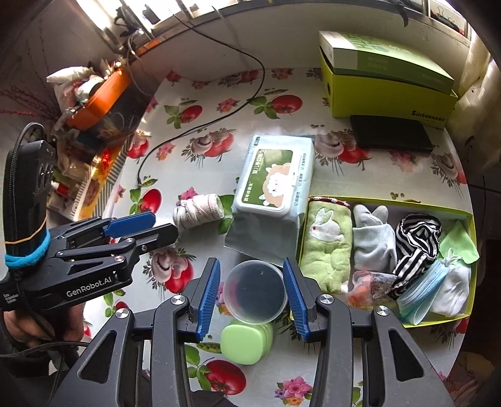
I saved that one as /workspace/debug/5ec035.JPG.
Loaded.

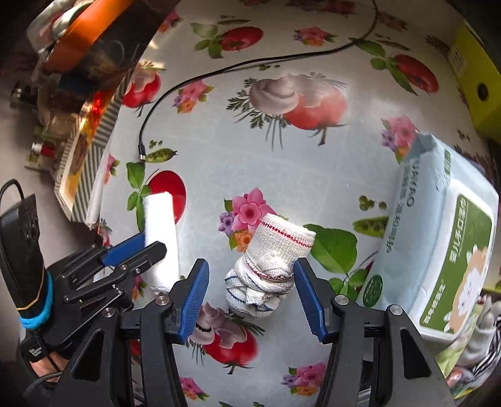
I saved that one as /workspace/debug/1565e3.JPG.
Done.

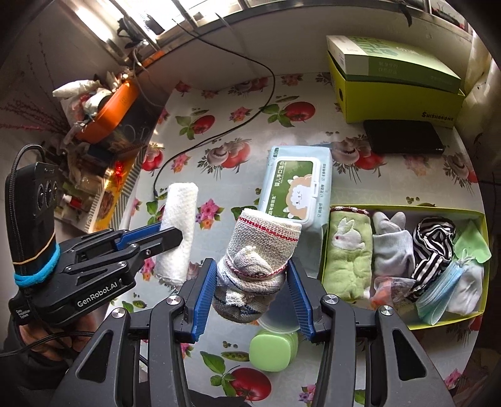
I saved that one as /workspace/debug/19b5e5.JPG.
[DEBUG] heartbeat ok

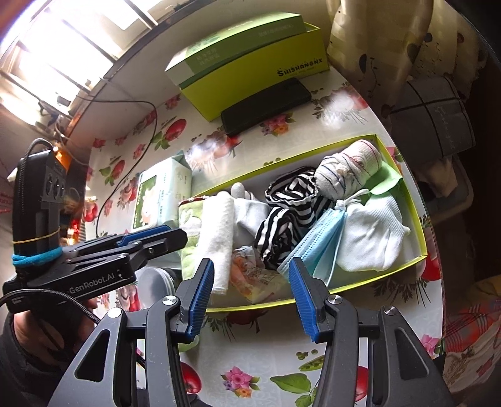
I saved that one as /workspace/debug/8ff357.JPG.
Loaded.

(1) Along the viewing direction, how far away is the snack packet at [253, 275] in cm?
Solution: Maybe 19 cm.
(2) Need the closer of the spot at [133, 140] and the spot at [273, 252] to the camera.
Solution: The spot at [273, 252] is in front.
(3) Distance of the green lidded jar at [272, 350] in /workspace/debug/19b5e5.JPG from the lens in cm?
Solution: 17 cm, roughly.
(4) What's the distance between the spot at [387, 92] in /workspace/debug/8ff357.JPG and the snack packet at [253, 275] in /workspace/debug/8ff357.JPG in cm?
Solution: Close to 43 cm.
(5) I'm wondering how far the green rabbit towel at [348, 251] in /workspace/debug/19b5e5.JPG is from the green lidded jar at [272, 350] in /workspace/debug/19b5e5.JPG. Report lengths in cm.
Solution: Approximately 14 cm.
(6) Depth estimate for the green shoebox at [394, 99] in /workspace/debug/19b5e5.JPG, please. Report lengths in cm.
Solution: The green shoebox at [394, 99] in /workspace/debug/19b5e5.JPG sits about 22 cm away.
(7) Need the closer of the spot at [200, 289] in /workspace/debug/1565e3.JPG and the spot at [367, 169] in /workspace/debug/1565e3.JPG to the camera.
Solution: The nearer one is the spot at [200, 289] in /workspace/debug/1565e3.JPG.
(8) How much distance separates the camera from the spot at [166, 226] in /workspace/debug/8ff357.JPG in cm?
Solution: Maybe 19 cm.
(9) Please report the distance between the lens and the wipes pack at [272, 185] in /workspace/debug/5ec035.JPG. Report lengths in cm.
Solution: Close to 22 cm.
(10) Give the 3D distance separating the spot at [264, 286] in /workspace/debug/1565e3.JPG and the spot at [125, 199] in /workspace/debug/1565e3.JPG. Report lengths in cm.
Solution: roughly 22 cm
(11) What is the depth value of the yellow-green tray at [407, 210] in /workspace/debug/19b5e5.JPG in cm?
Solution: About 19 cm from the camera.
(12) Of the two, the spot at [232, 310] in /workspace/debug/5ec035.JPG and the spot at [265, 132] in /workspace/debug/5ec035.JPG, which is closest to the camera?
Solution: I'd say the spot at [232, 310] in /workspace/debug/5ec035.JPG.
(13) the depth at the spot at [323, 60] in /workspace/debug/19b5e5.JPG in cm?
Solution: 33 cm.
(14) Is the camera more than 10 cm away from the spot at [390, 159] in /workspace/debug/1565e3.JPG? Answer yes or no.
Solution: Yes
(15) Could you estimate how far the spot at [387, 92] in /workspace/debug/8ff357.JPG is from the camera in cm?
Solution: It's 26 cm away.
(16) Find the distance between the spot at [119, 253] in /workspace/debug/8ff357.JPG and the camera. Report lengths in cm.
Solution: Estimated at 11 cm.
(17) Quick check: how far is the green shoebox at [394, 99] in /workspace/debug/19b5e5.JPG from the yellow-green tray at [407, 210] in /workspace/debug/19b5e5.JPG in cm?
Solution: I'd say 20 cm.
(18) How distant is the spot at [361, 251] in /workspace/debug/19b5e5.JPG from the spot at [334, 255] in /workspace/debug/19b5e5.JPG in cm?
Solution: ~3 cm
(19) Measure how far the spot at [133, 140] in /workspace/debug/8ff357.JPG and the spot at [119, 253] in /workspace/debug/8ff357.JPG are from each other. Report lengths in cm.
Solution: Close to 54 cm.
